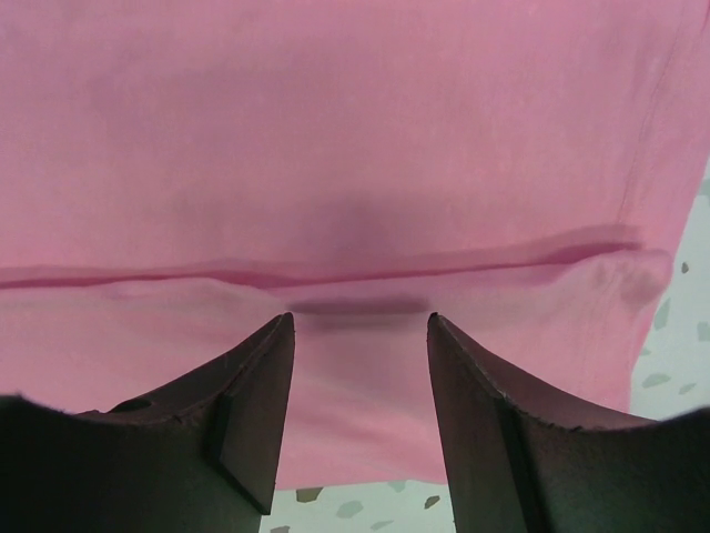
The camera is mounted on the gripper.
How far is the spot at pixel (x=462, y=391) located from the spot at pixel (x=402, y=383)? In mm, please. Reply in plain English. Just about 94 millimetres.
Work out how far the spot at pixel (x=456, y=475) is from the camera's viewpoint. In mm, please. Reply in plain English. That's 107 millimetres.
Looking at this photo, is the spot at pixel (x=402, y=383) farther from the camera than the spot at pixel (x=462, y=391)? Yes
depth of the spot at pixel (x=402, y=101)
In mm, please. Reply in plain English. I'd say 146 millimetres.
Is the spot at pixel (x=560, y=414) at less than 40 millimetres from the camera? No
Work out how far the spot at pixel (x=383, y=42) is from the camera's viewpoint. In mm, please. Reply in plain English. About 138 millimetres.
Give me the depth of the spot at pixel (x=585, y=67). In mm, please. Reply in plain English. Estimated at 147 millimetres.
